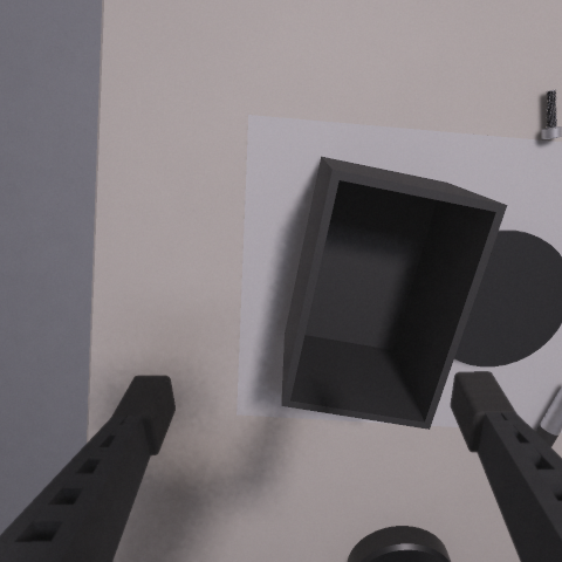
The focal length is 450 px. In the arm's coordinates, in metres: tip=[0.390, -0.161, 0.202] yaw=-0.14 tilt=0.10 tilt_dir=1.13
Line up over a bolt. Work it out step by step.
Bolt: pixel (552, 118)
Spot straight below the gripper: (301, 236)
Error right in the image: about 0.151 m
Error up in the image: about 0.071 m
Image right, in the arm's axes = (cos(yaw), sin(yaw)) = (cos(-0.14), sin(-0.14)) = (0.990, -0.140)
Image up, in the arm's axes = (-sin(yaw), cos(yaw)) = (0.140, 0.990)
Move = error right * image right + error up * image up = 0.151 * (0.990, -0.140) + 0.071 * (0.140, 0.990) = (0.159, 0.049) m
Target = tip + move = (0.390, -0.161) + (0.159, 0.049) = (0.549, -0.112) m
Distance to move = sqrt(0.159^2 + 0.049^2) = 0.166 m
Lined up before moving (within 0.02 m)? 0.166 >= 0.02, so no
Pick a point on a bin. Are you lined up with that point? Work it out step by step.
Bin: pixel (383, 292)
Spot straight below the gripper: (301, 236)
Error right in the image: about 0.055 m
Error up in the image: about -0.039 m
Image right, in the arm's axes = (cos(yaw), sin(yaw)) = (cos(-0.14), sin(-0.14)) = (0.990, -0.140)
Image up, in the arm's axes = (-sin(yaw), cos(yaw)) = (0.140, 0.990)
Move = error right * image right + error up * image up = 0.055 * (0.990, -0.140) + (-0.039) * (0.140, 0.990) = (0.049, -0.046) m
Target = tip + move = (0.390, -0.161) + (0.049, -0.046) = (0.439, -0.207) m
Distance to move = sqrt(0.049^2 + (-0.046)^2) = 0.067 m
Lined up (within 0.02 m)? 0.067 >= 0.02, so no
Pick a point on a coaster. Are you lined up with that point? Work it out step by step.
Coaster: pixel (515, 301)
Spot straight below the gripper: (301, 236)
Error right in the image: about 0.147 m
Error up in the image: about -0.048 m
Image right, in the arm's axes = (cos(yaw), sin(yaw)) = (cos(-0.14), sin(-0.14)) = (0.990, -0.140)
Image up, in the arm's axes = (-sin(yaw), cos(yaw)) = (0.140, 0.990)
Move = error right * image right + error up * image up = 0.147 * (0.990, -0.140) + (-0.048) * (0.140, 0.990) = (0.139, -0.068) m
Target = tip + move = (0.390, -0.161) + (0.139, -0.068) = (0.529, -0.229) m
Distance to move = sqrt(0.139^2 + (-0.068)^2) = 0.155 m
Lined up (within 0.02 m)? 0.155 >= 0.02, so no
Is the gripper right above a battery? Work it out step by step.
Battery: pixel (559, 413)
Spot straight below the gripper: (301, 236)
Error right in the image: about 0.187 m
Error up in the image: about -0.134 m
Image right, in the arm's axes = (cos(yaw), sin(yaw)) = (cos(-0.14), sin(-0.14)) = (0.990, -0.140)
Image up, in the arm's axes = (-sin(yaw), cos(yaw)) = (0.140, 0.990)
Move = error right * image right + error up * image up = 0.187 * (0.990, -0.140) + (-0.134) * (0.140, 0.990) = (0.166, -0.159) m
Target = tip + move = (0.390, -0.161) + (0.166, -0.159) = (0.556, -0.320) m
Distance to move = sqrt(0.166^2 + (-0.159)^2) = 0.230 m
Lined up (within 0.02 m)? 0.230 >= 0.02, so no
